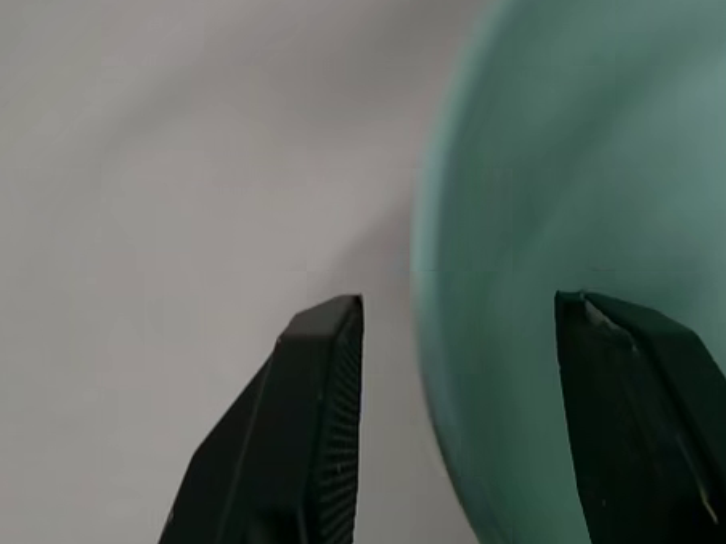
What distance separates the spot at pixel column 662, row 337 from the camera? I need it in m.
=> around 0.07 m
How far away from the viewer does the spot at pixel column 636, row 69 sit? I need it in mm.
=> around 97 mm
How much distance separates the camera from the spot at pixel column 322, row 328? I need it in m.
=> around 0.08 m
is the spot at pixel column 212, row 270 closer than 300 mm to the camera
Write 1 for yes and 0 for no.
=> 1
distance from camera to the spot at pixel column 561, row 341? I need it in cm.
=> around 8 cm
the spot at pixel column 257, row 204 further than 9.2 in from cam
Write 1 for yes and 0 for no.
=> 0
